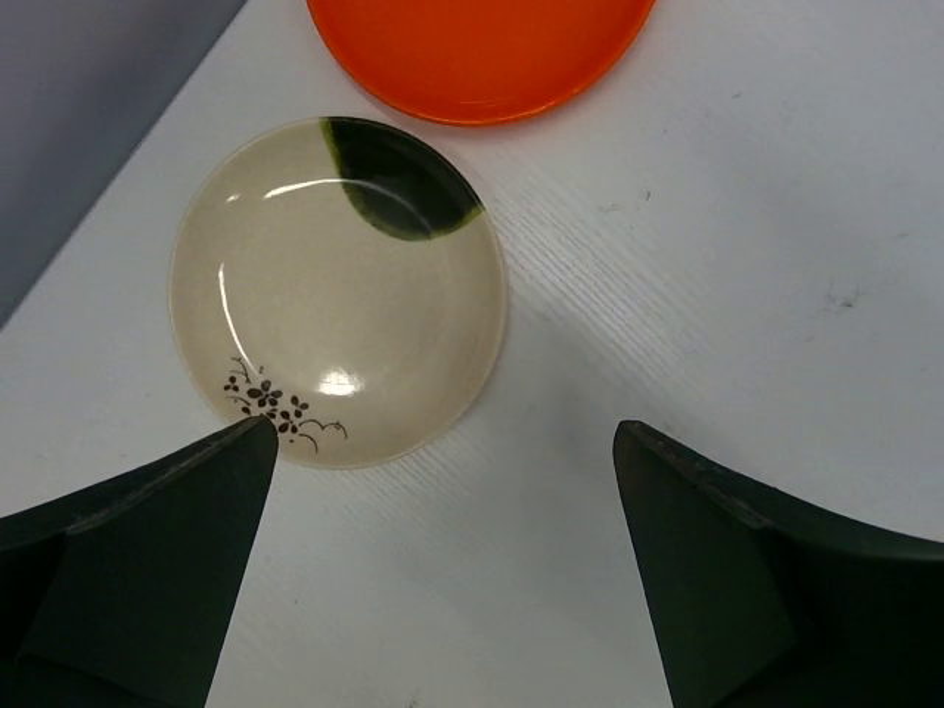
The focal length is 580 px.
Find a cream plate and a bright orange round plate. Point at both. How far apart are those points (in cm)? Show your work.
Cream plate: at (339, 288), depth ≈ 26.1 cm
Bright orange round plate: at (457, 62), depth ≈ 24.4 cm
Offset in the image plane ≈ 10.8 cm
Depth offset = 26.1 - 24.4 = 1.7 cm
Distance = √(offset in the image plane² + depth offset²) = √(10.8² + 1.7²) = 10.9 cm
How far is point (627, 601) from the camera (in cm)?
25.9
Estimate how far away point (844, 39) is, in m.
0.230
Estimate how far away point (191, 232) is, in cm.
25.7
